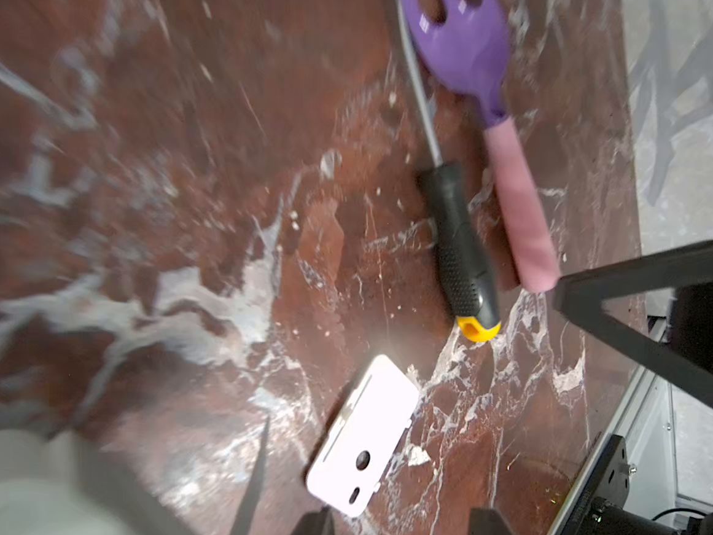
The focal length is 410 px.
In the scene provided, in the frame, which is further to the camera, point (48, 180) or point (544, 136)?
point (544, 136)

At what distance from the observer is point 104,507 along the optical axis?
8.9 centimetres

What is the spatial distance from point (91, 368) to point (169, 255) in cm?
3.6

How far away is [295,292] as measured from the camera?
0.527ft

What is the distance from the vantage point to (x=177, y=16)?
0.451 ft

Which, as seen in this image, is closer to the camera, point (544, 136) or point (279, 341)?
point (279, 341)

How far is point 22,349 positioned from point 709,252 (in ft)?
0.702

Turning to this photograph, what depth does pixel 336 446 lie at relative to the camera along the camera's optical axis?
169mm

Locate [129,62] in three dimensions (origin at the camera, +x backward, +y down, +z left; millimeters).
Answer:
(-129, -54, 63)

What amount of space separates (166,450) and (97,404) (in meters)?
0.024

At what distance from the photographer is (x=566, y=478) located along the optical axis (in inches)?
12.42

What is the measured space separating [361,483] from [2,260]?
142 mm

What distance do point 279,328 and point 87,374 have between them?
0.058 metres

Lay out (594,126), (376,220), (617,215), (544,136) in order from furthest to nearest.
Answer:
(617,215)
(594,126)
(544,136)
(376,220)

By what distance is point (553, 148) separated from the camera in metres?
0.300

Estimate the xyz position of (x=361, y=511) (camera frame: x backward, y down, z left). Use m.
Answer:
(-0.177, 0.102, -0.003)

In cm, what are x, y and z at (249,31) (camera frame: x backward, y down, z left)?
(-15.2, -7.5, 3.5)

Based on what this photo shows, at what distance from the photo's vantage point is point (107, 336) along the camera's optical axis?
123mm

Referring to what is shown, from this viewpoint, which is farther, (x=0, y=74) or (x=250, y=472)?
(x=250, y=472)

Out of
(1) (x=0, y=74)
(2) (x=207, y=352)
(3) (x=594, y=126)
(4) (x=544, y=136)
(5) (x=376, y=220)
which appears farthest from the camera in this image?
(3) (x=594, y=126)

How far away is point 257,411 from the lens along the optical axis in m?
0.150

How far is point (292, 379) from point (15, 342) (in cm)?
8.0

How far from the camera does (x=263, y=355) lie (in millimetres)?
152
